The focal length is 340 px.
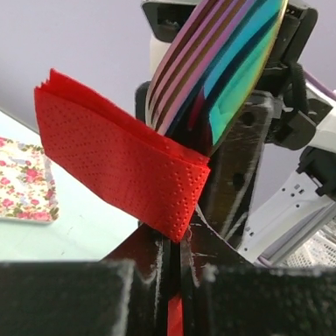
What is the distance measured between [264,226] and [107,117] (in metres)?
0.493

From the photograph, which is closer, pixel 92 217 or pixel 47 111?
pixel 47 111

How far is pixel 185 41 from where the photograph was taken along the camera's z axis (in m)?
0.107

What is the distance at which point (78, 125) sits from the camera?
0.096 metres

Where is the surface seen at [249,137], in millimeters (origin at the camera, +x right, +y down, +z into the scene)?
(42, -16, 177)

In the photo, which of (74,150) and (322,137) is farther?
(322,137)

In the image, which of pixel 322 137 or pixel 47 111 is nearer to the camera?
pixel 47 111

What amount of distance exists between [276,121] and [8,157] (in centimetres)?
57.0

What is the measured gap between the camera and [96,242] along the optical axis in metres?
0.655

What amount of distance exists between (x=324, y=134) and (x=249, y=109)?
0.262 meters

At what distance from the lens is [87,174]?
0.335ft

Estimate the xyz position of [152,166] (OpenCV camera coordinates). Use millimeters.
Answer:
(-4, 0, 92)

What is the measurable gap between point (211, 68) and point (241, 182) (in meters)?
0.102

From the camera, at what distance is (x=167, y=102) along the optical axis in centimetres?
10.7

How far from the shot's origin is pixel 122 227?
73.0 centimetres

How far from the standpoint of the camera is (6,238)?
0.555 metres

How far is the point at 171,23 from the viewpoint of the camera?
0.190 m
